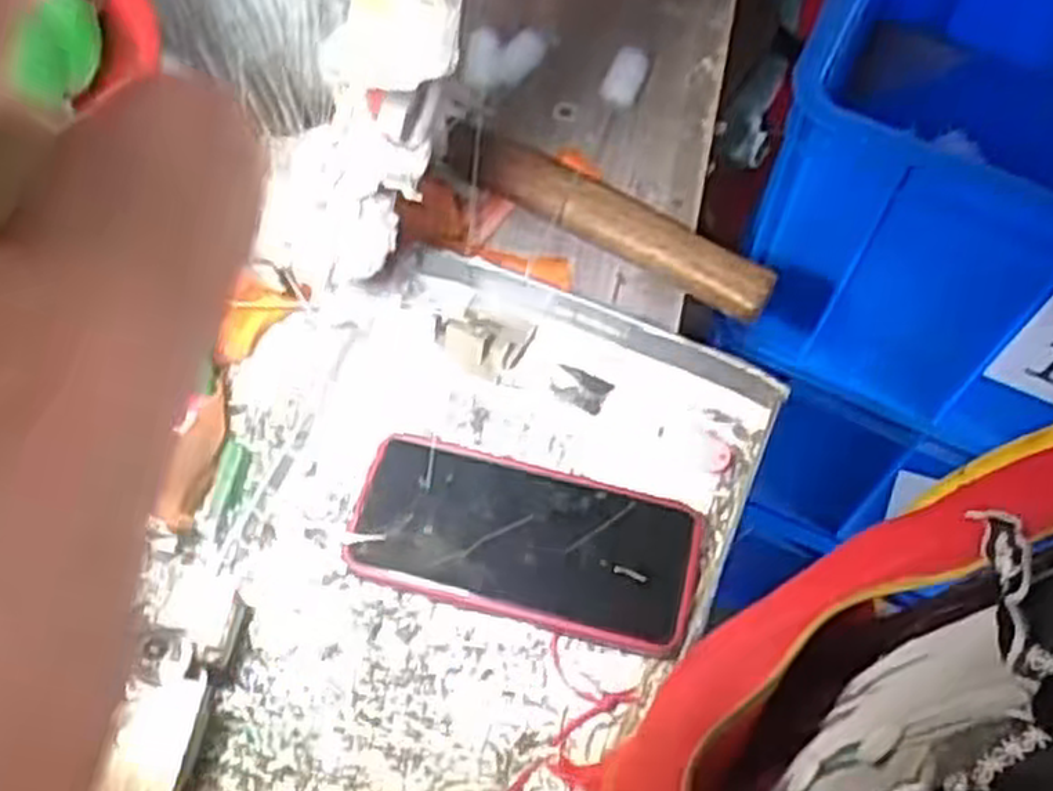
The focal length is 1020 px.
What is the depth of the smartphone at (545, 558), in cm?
48.0
